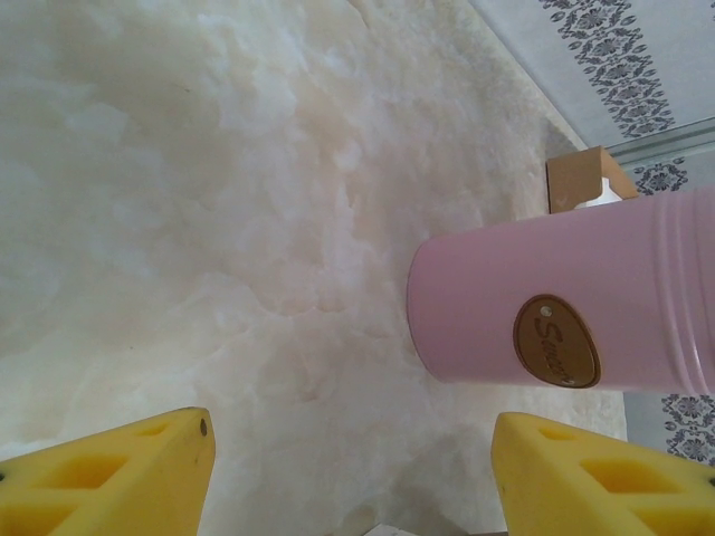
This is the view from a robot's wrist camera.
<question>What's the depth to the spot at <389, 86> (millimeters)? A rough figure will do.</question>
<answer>296</answer>
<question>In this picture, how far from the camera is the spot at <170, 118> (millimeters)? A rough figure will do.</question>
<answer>177</answer>
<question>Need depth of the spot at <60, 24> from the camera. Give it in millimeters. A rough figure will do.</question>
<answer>152</answer>
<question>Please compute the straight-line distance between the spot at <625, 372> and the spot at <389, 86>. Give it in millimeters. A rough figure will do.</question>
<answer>221</answer>
